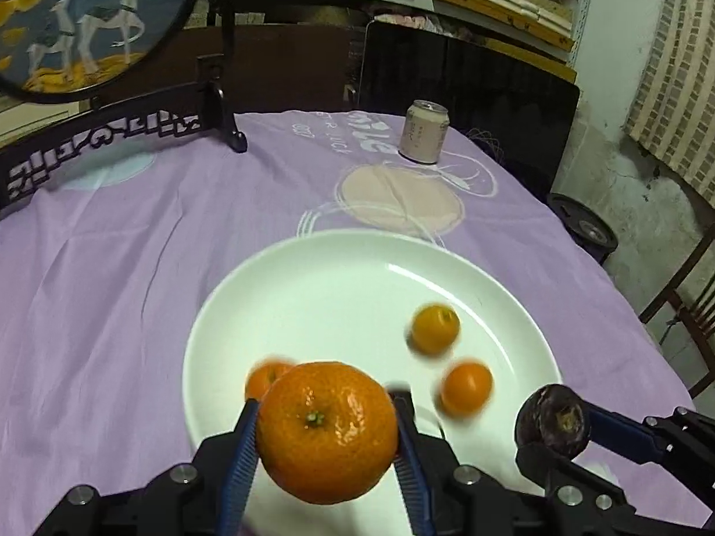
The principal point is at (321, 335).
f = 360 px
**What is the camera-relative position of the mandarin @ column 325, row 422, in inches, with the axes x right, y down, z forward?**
(0.0, 1.1, 3.7)

